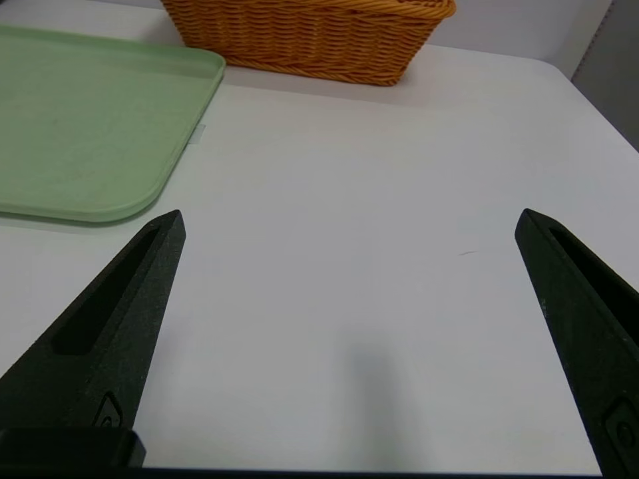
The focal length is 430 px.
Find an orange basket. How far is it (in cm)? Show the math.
Position in the image: (348, 40)
Edges: (185, 42), (423, 42)
Size in pixels = 423 − 185 = 238 px
Real size ≈ 23.6 cm
Distance from the camera = focal length × real size ÷ size in pixels = 430 × 23.6 ÷ 238 = 42.6 cm
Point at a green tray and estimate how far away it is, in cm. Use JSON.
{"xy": [40, 120], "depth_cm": 33.3}
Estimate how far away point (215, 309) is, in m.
0.222
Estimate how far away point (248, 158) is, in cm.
32.8
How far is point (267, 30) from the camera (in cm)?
41.0
